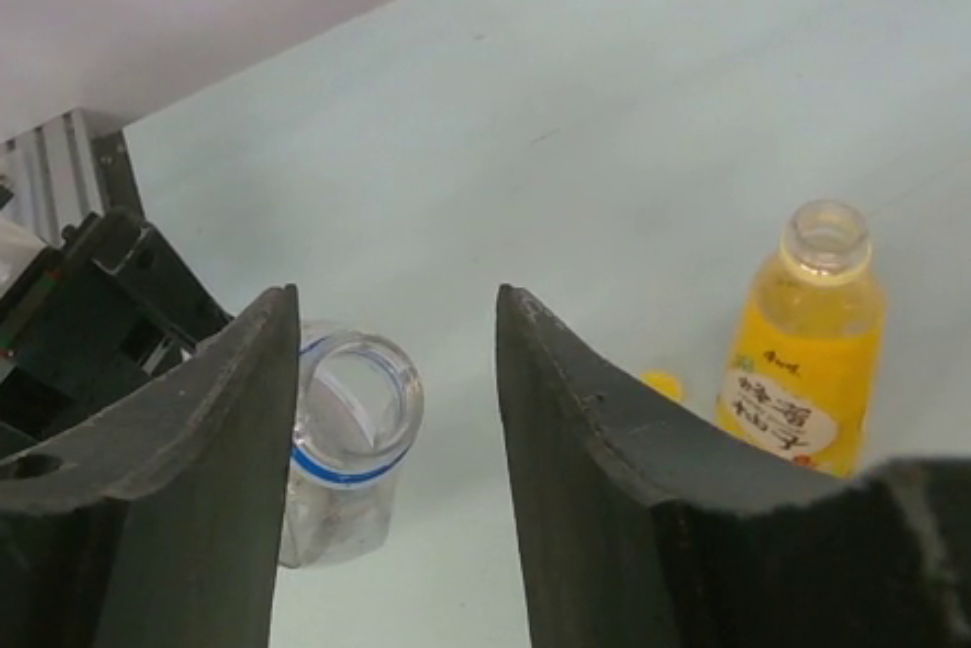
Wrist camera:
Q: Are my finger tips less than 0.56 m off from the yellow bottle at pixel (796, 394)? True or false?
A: True
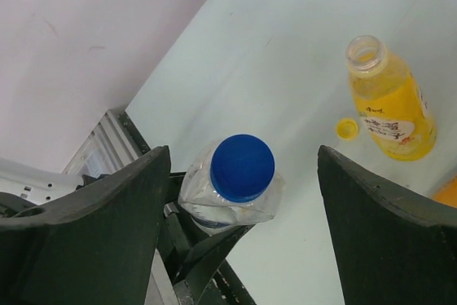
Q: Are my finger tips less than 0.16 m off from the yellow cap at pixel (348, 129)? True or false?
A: False
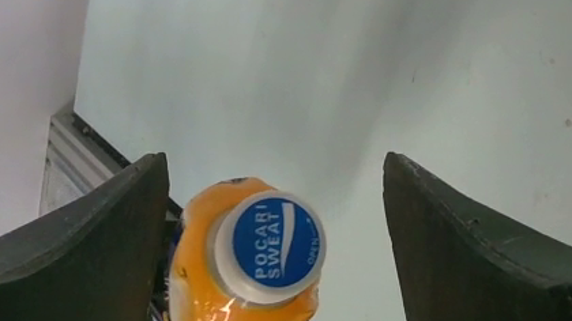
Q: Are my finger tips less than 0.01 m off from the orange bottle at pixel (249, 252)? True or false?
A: False
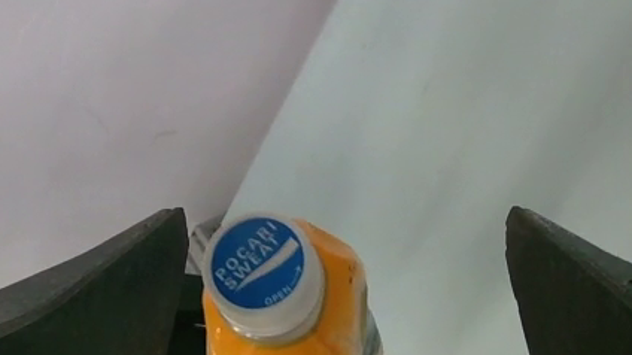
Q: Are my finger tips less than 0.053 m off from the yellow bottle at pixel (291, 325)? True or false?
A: True
